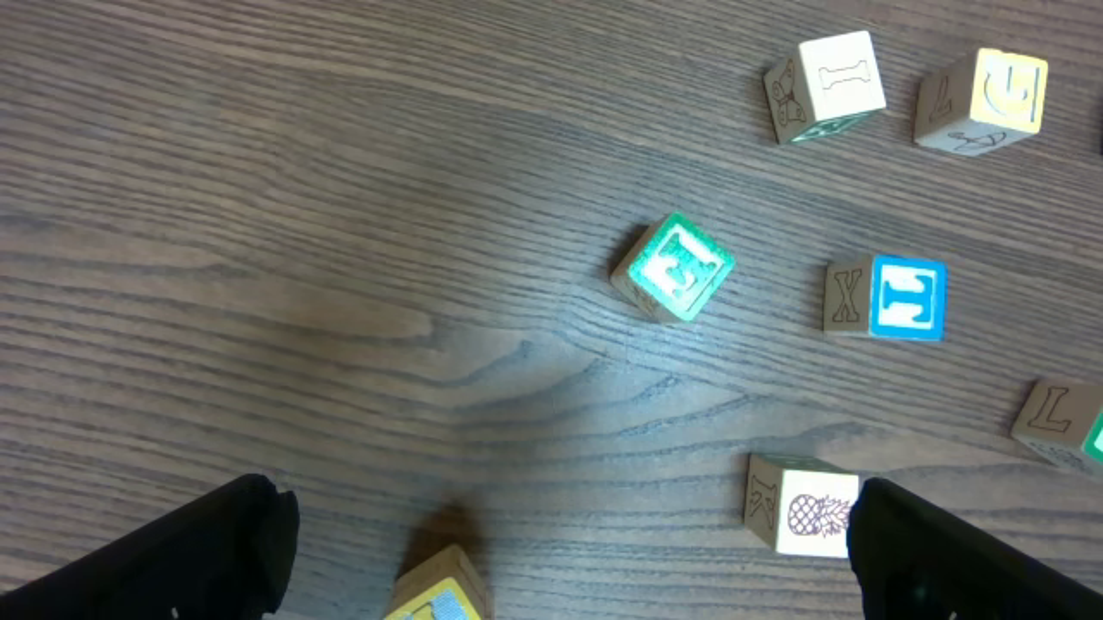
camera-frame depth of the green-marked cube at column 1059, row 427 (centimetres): 22.7
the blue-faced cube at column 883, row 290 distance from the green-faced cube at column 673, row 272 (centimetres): 8.1
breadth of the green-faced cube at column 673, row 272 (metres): 0.032
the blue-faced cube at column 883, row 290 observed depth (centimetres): 20.9
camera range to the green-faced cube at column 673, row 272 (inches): 8.0
